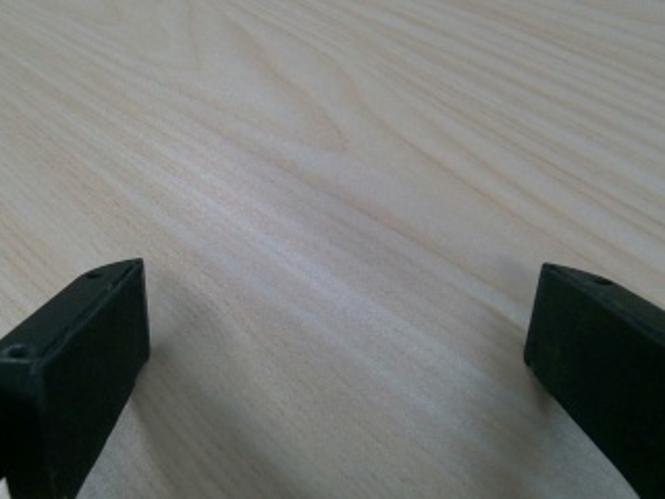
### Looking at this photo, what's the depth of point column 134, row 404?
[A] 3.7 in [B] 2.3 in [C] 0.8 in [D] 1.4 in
[A] 3.7 in

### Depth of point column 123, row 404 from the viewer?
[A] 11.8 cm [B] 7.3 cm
[B] 7.3 cm

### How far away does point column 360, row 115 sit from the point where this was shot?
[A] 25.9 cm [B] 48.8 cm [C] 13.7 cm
[C] 13.7 cm

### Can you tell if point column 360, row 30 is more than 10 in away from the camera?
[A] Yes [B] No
[B] No

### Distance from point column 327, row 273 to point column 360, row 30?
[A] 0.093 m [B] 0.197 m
[A] 0.093 m

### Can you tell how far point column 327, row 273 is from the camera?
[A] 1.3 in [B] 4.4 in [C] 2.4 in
[B] 4.4 in

